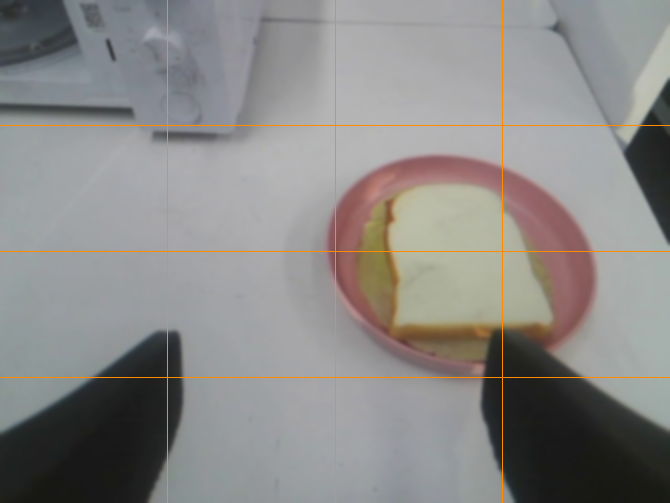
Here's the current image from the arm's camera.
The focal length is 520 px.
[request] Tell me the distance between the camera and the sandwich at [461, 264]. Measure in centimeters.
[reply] 38.0 cm
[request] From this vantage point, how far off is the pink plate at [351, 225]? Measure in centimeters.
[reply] 45.4 cm
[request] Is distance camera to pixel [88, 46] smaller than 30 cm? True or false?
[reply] False
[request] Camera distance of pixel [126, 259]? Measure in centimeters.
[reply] 44.0 cm
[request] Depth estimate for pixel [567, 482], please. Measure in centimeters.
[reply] 8.7 cm
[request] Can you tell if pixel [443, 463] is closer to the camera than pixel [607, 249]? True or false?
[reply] True
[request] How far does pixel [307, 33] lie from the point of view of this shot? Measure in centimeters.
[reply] 66.5 cm
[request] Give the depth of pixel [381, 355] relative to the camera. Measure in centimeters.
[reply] 39.1 cm
